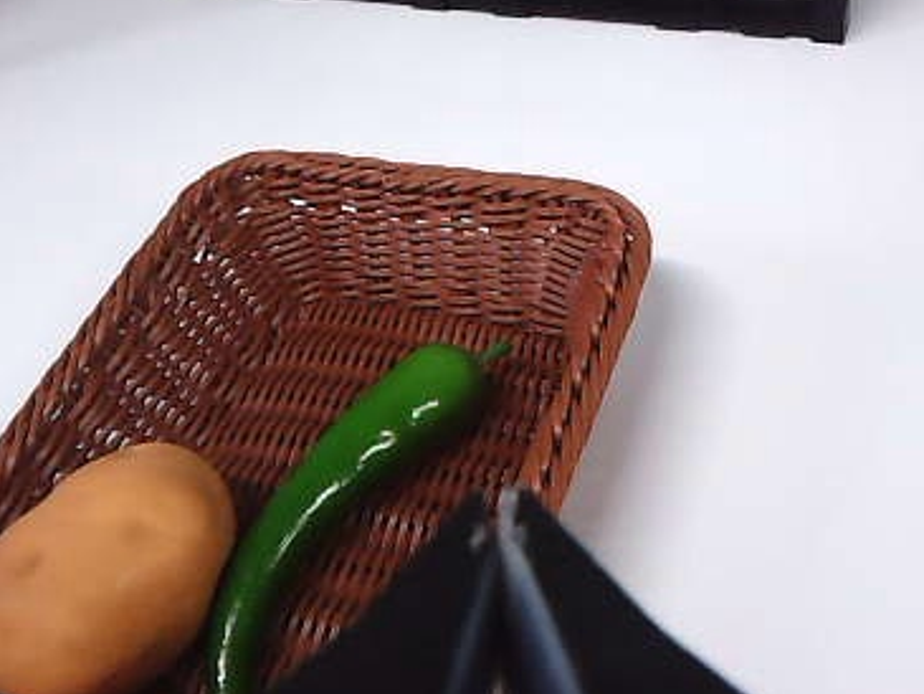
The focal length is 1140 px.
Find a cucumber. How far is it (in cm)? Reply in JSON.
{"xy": [335, 502], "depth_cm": 38.4}
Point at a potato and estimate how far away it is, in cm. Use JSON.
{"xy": [97, 573], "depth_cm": 34.0}
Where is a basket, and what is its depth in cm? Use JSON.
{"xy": [307, 267], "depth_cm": 48.2}
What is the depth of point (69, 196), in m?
0.587
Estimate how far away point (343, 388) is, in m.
0.447
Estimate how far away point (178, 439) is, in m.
0.436
